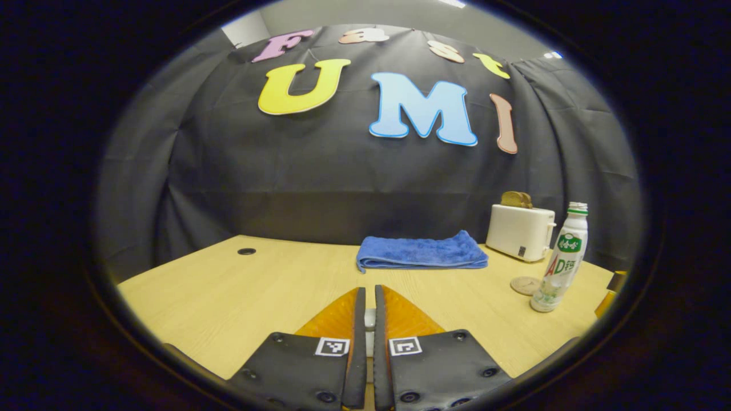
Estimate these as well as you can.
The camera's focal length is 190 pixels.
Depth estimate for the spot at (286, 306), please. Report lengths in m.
0.244 m

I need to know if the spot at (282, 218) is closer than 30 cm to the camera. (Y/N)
N

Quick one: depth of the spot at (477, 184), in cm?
54.8 cm

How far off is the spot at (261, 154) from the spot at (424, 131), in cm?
55.2 cm

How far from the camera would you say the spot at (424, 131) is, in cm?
51.8 cm

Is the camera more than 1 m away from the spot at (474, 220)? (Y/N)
N

